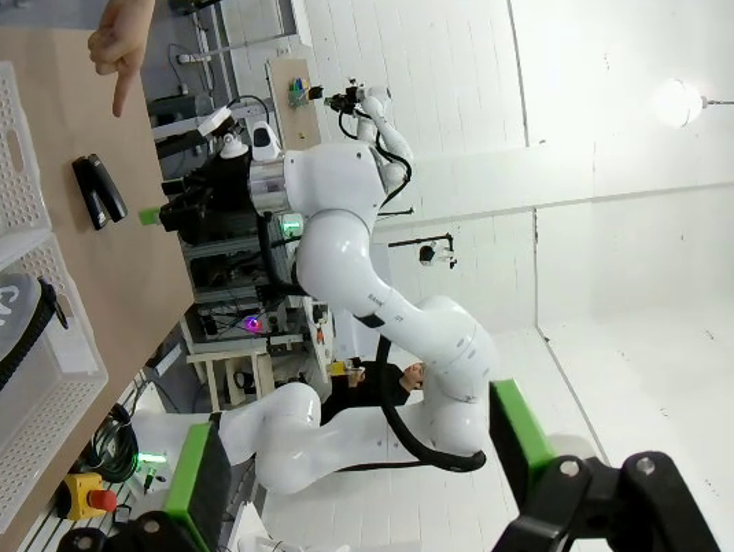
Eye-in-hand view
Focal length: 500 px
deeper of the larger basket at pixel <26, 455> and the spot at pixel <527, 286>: The spot at pixel <527, 286>.
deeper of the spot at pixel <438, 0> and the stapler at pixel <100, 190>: The spot at pixel <438, 0>.
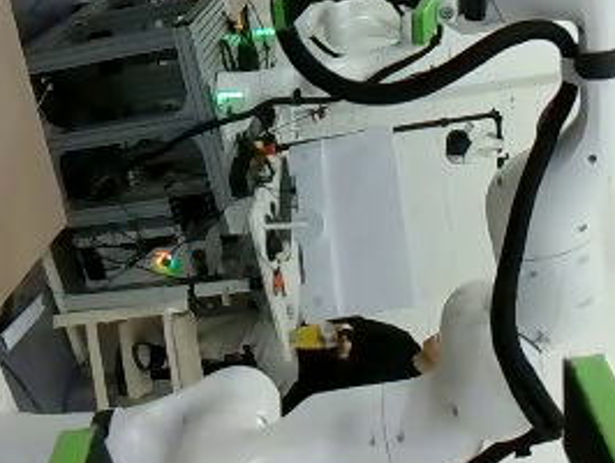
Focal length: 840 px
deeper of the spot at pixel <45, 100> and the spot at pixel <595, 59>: The spot at pixel <45, 100>.
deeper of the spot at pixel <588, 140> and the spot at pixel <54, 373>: The spot at pixel <54, 373>.
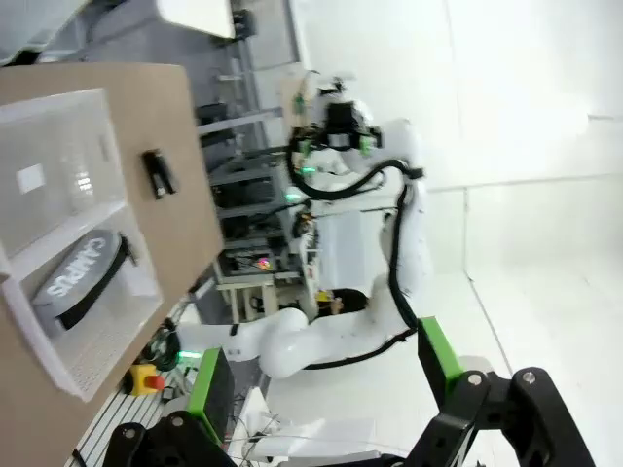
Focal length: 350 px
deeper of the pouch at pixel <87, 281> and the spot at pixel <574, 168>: The spot at pixel <574, 168>.
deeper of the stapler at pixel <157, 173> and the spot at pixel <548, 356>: The spot at pixel <548, 356>.
